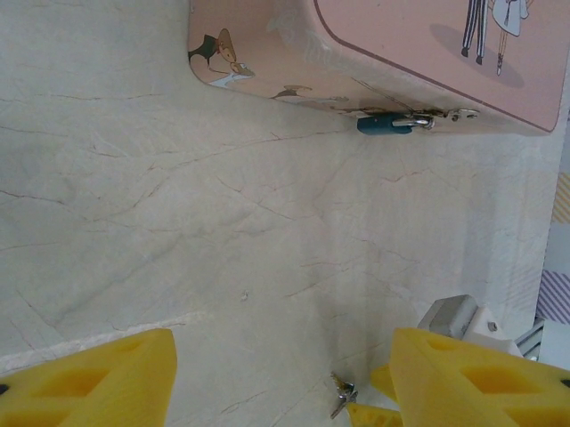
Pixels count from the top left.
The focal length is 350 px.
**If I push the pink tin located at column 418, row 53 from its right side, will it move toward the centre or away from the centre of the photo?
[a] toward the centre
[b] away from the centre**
a

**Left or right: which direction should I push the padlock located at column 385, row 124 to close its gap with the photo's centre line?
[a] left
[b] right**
a

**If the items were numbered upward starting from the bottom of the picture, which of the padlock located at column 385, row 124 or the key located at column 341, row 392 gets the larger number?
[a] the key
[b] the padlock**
b

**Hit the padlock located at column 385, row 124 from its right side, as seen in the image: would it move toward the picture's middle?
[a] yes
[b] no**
a

